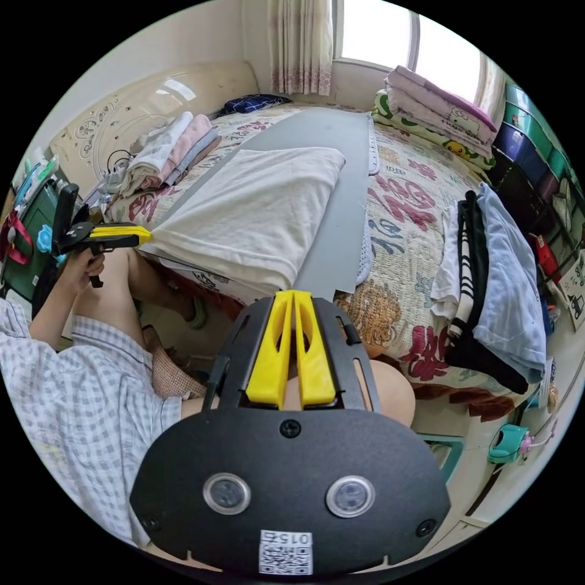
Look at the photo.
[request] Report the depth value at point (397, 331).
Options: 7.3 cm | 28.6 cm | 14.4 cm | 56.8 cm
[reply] 28.6 cm
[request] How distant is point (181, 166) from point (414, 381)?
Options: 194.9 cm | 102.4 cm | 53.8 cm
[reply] 102.4 cm
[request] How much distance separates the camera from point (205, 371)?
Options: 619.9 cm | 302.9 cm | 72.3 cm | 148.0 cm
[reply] 72.3 cm
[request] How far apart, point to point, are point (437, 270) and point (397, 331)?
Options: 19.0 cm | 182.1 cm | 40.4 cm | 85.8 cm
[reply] 19.0 cm
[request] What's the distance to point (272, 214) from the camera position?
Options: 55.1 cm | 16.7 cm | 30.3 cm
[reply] 30.3 cm
